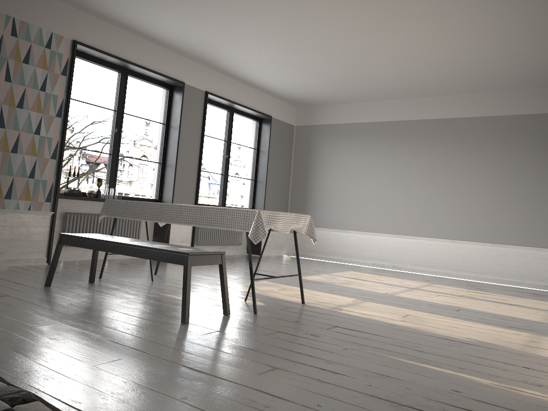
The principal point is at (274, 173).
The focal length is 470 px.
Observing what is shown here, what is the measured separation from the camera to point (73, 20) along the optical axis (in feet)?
18.3

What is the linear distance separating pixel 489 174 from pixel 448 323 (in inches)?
172

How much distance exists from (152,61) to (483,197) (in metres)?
5.45

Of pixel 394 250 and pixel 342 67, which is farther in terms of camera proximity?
pixel 394 250

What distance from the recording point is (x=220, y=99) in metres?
7.77

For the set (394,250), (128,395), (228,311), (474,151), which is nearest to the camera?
(128,395)

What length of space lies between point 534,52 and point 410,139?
2772mm

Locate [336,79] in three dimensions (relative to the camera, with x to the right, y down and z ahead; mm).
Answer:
(996, -1497, 7566)

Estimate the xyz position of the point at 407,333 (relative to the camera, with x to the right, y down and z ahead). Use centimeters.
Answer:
(94, 113, 333)

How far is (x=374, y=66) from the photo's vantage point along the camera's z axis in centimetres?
680

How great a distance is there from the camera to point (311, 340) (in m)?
2.94

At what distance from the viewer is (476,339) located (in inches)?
131

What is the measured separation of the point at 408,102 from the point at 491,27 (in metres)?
3.21

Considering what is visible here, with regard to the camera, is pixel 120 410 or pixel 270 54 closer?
pixel 120 410

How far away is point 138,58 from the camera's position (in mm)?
6384

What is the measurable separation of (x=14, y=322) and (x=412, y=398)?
225 centimetres

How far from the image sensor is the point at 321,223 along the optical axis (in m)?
9.07

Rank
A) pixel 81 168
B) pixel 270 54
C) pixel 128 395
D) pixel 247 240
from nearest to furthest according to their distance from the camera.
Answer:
pixel 128 395, pixel 247 240, pixel 270 54, pixel 81 168

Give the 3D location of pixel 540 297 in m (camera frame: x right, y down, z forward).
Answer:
(3.33, 1.56, 5.92)

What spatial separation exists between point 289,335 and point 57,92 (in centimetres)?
405

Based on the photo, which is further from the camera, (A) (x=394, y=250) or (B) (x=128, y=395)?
(A) (x=394, y=250)

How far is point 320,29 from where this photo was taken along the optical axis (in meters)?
5.63

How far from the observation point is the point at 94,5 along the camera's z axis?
5468 mm
